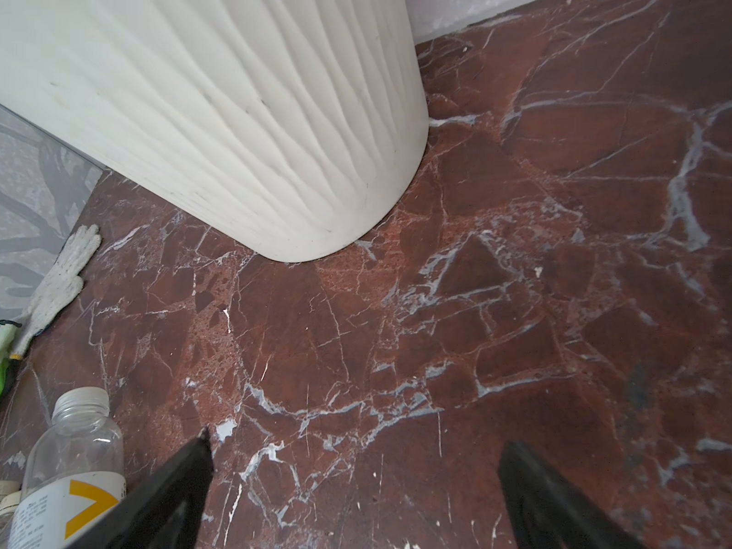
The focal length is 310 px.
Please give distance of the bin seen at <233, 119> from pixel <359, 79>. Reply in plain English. Straight line: 7.2cm.
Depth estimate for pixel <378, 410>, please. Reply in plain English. Somewhere near 19.8cm.
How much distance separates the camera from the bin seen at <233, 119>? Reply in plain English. Its depth is about 14.6cm.
